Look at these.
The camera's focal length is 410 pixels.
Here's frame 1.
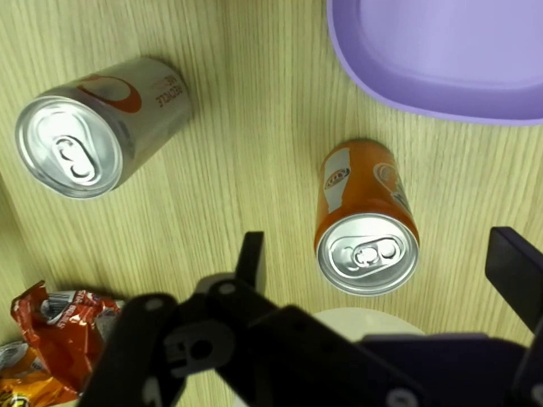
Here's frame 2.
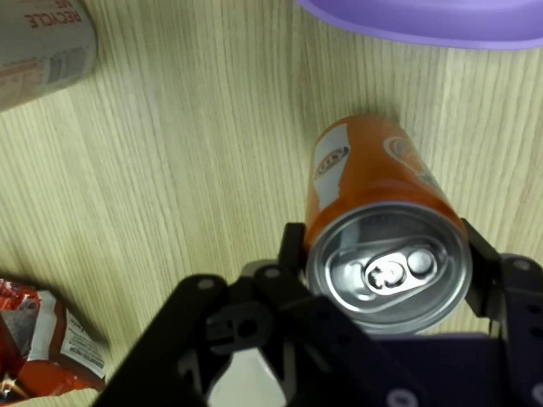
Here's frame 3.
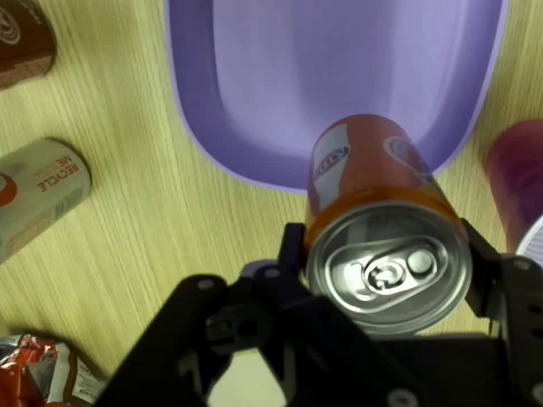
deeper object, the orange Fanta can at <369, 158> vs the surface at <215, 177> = the surface at <215, 177>
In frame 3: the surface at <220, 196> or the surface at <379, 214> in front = the surface at <379, 214>
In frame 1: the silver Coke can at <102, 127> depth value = 20.1 cm
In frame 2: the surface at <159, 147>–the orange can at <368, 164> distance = 15.9 cm
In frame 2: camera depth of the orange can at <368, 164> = 15.6 cm
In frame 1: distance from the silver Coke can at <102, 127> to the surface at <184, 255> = 18.4 cm
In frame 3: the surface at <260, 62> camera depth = 26.8 cm
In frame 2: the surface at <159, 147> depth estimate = 27.0 cm
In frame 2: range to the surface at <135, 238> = 30.9 cm
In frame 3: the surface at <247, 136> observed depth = 29.4 cm
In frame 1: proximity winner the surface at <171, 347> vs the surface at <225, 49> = the surface at <171, 347>
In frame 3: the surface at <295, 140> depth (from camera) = 29.0 cm
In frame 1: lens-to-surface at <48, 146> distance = 20.9 cm
